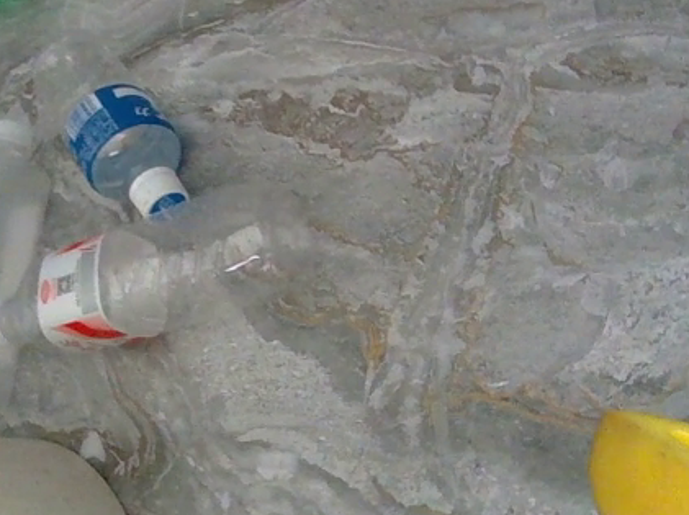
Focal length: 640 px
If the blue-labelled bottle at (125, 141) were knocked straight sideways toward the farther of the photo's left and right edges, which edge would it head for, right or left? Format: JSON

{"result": "right"}

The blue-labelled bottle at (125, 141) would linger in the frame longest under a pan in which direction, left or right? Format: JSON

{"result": "left"}

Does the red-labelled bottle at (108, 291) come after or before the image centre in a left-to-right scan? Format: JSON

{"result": "before"}

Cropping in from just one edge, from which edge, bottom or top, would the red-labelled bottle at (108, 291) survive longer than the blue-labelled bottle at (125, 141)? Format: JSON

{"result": "top"}

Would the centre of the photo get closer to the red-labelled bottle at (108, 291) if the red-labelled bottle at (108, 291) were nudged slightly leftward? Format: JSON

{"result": "no"}

